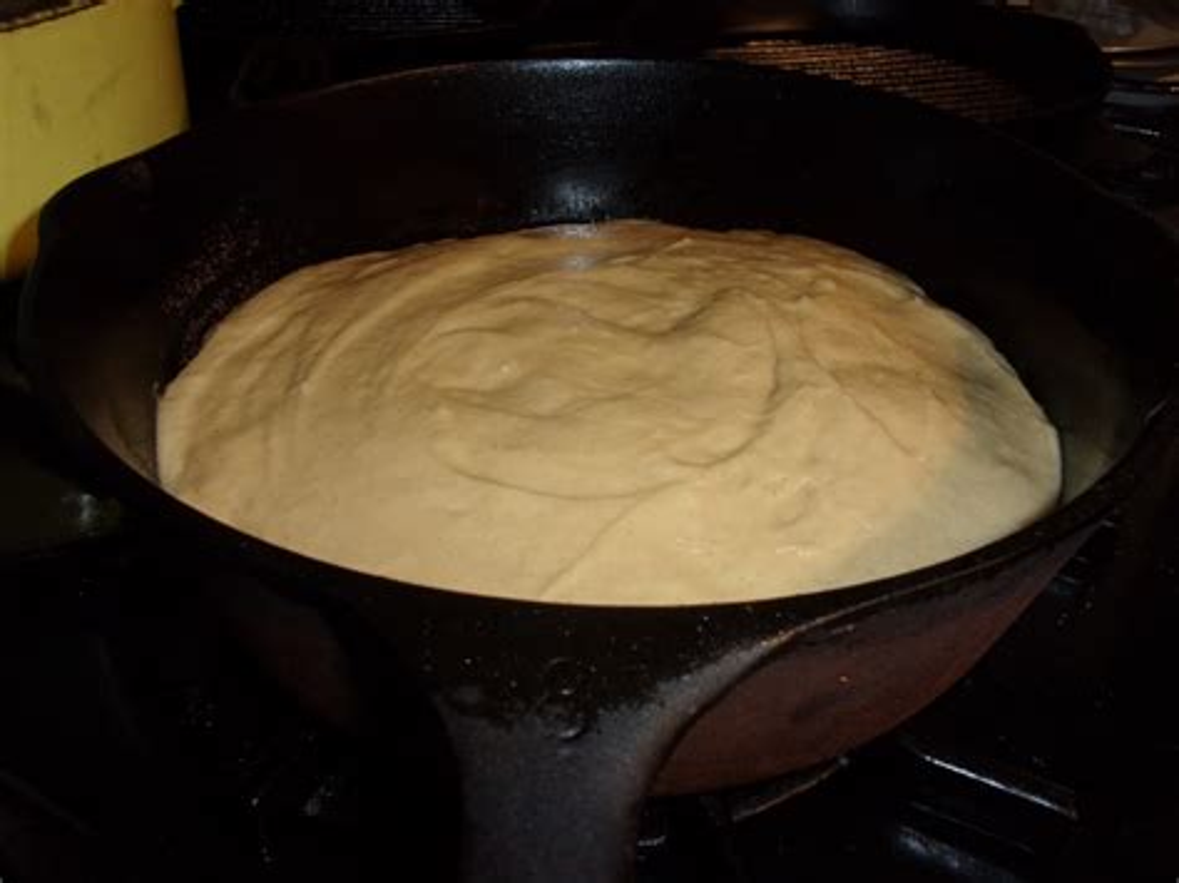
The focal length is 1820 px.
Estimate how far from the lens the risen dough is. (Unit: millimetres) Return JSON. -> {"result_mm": 440}
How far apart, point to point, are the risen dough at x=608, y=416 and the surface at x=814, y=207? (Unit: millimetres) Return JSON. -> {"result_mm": 138}
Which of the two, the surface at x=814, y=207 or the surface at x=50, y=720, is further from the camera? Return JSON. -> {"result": "surface at x=814, y=207"}
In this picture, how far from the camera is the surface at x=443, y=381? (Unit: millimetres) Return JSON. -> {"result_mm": 453}
